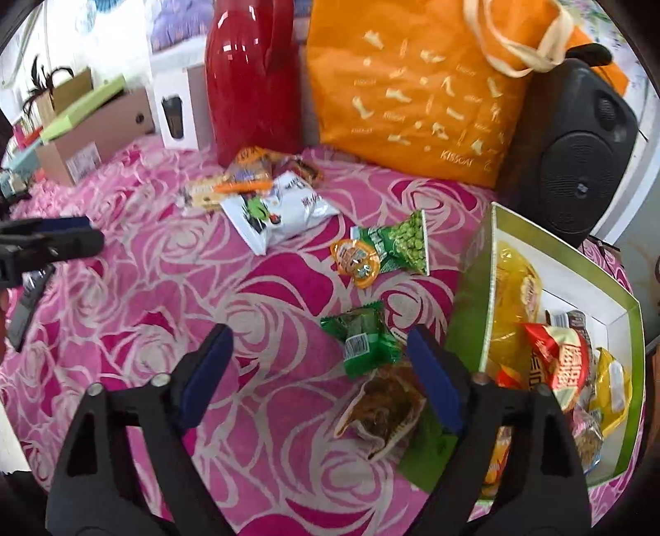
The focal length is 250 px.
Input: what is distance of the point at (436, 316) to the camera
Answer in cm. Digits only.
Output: 19.2
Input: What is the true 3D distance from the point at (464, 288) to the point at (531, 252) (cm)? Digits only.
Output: 8.6
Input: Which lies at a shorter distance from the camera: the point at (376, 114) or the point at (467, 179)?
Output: point at (376, 114)
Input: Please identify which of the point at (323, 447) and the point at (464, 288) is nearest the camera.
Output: point at (323, 447)
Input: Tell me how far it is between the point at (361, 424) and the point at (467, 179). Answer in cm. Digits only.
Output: 31.7
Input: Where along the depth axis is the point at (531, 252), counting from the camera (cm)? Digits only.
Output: 17.4
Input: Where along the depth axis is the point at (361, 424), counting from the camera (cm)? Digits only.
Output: 12.9
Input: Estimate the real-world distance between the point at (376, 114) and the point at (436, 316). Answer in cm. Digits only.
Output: 21.5
